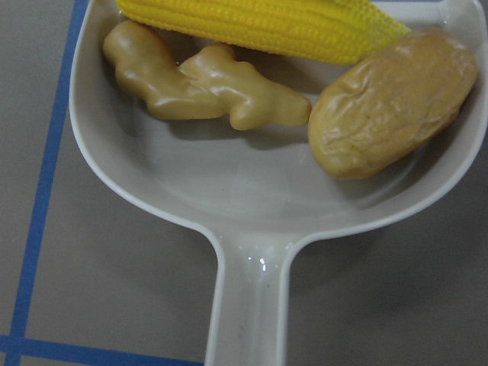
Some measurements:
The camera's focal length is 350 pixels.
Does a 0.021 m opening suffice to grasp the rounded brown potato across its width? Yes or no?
No.

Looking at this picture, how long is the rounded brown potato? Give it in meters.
I make the rounded brown potato about 0.089 m.

